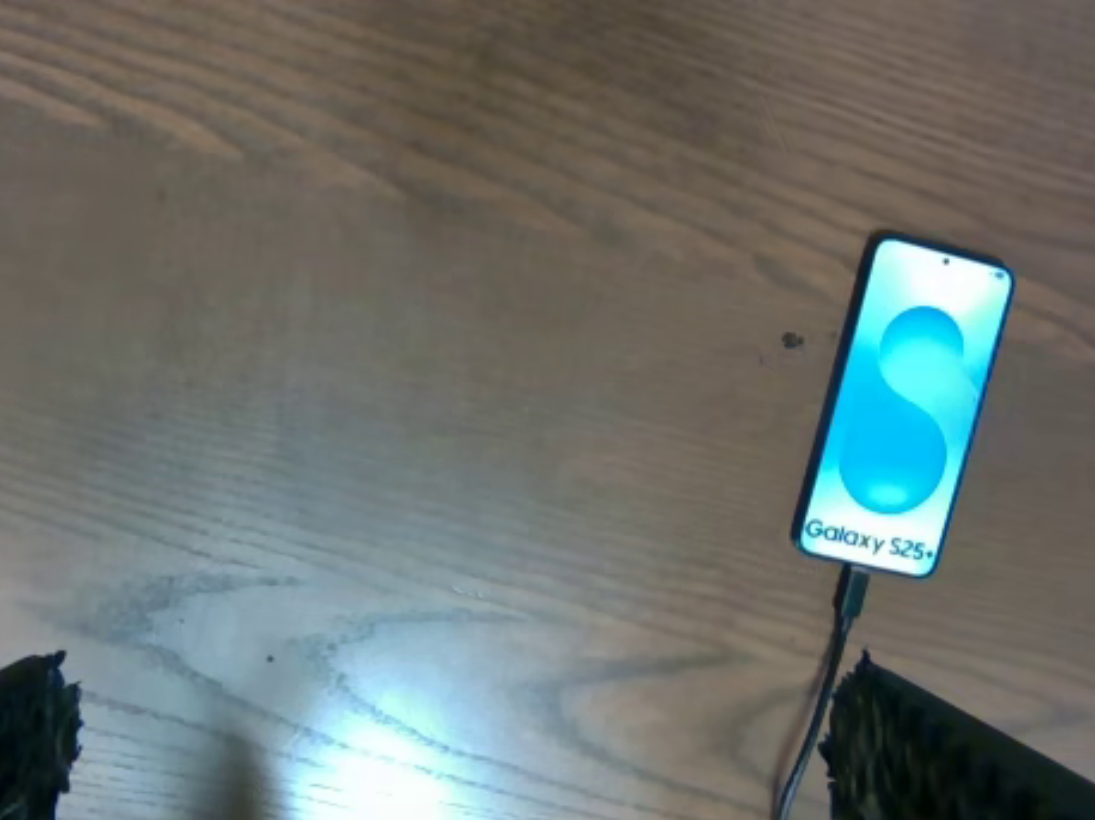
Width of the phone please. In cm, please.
About 7.5 centimeters across.
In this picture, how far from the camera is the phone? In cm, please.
Estimated at 37.2 centimeters.
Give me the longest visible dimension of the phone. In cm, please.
Roughly 16.1 centimeters at its longest.
